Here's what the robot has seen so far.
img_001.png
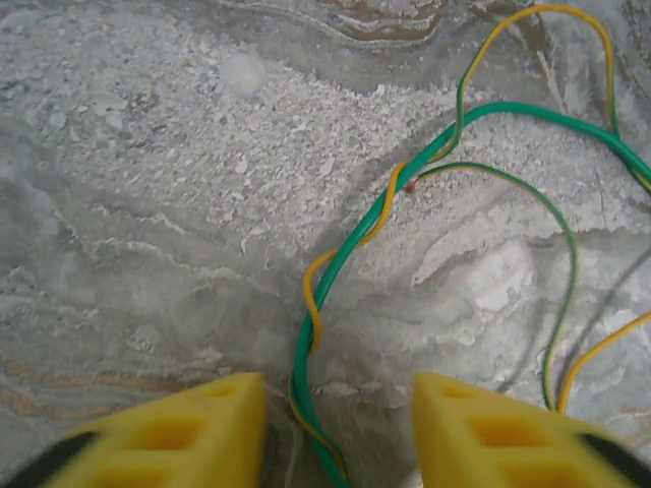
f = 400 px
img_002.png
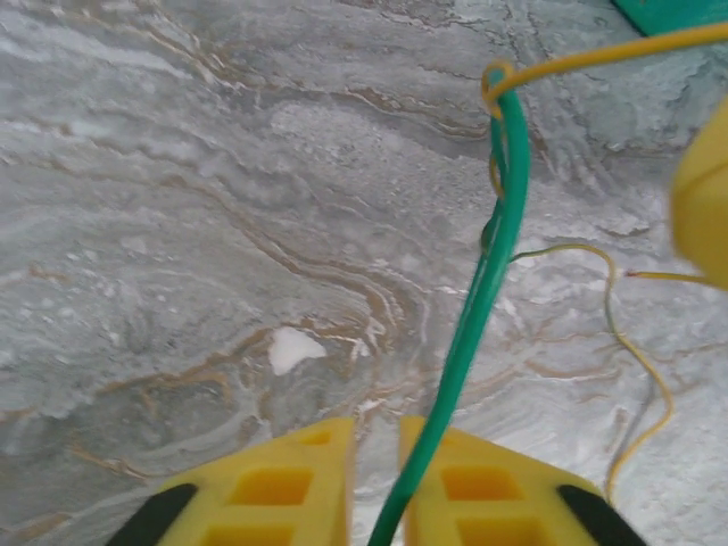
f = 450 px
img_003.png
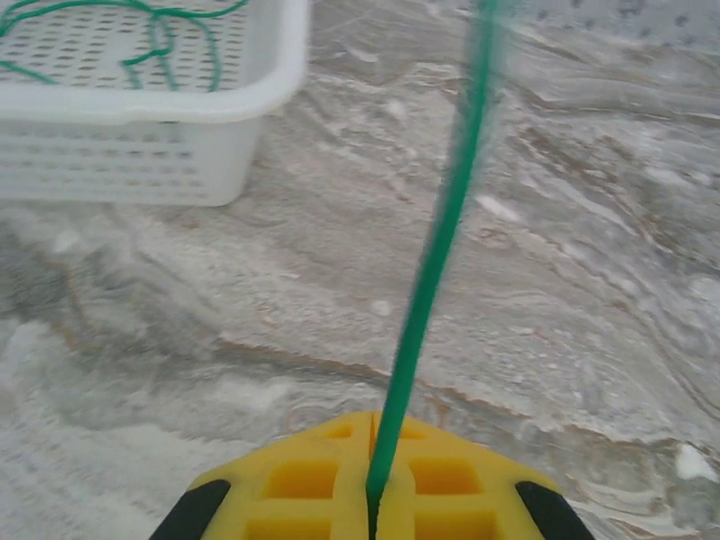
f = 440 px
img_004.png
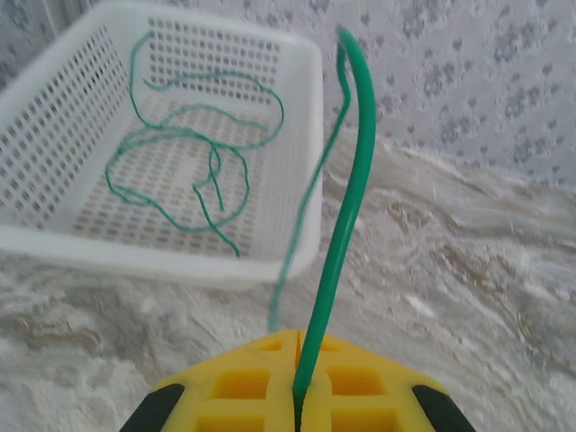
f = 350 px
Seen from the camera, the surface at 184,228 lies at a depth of 354 millimetres.
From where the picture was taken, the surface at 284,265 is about 235 millimetres away.
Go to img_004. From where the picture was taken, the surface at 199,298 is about 320 millimetres away.
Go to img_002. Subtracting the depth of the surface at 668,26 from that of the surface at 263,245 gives -163 millimetres.
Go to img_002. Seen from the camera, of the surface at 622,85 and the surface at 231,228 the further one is the surface at 622,85.
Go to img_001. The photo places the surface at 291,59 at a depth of 113 millimetres.
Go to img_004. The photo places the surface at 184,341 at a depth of 295 millimetres.
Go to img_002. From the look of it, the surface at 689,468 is 200 millimetres from the camera.
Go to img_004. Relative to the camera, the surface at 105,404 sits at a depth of 257 millimetres.
